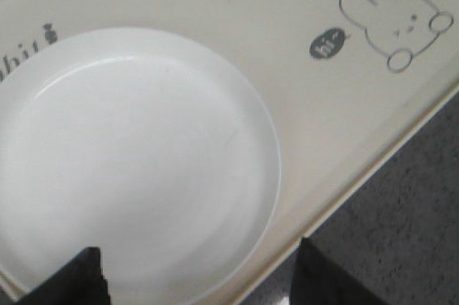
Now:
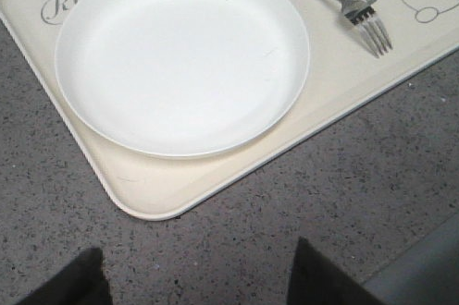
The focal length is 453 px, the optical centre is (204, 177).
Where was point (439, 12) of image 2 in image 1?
[412, 55]
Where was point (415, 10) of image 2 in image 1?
[387, 56]
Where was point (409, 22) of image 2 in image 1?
[381, 73]
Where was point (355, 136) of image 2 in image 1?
[341, 232]
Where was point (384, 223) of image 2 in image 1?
out of view
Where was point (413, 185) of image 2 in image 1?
[410, 285]
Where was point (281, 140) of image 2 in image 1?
[262, 254]
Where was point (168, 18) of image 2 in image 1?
[104, 104]
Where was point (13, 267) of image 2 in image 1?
out of view
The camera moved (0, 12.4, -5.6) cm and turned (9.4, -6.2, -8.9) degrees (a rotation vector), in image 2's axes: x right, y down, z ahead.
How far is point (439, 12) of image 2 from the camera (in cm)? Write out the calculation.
In image 1: (412, 55)
Lens distortion: small
With the camera's turn undone = (412, 55) rotated by (-9.4, 6.2, 8.9) degrees = (480, 165)
Parallax in y = 165 − 12 = 153 px
Pixels from centre = 165 − 177 = -12 px
Depth = (focal length × move down − pixels from centre × move ahead) ÷ parallax = (453 × 12.4 − (-12) × (-5.6)) ÷ 153 = (5617.2 − 67.2) ÷ 153 = 5550 ÷ 153 = 36.3 cm
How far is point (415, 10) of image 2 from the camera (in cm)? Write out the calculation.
In image 1: (387, 56)
Lens distortion: small
With the camera's turn undone = (387, 56) rotated by (-9.4, 6.2, 8.9) degrees = (453, 163)
Parallax in y = 163 − 10 = 153 px
Pixels from centre = 163 − 177 = -14 px
Depth = (focal length × move down − pixels from centre × move ahead) ÷ parallax = (453 × 12.4 − (-14) × (-5.6)) ÷ 153 = (5617.2 − 78.4) ÷ 153 = 5538.8 ÷ 153 = 36.2 cm
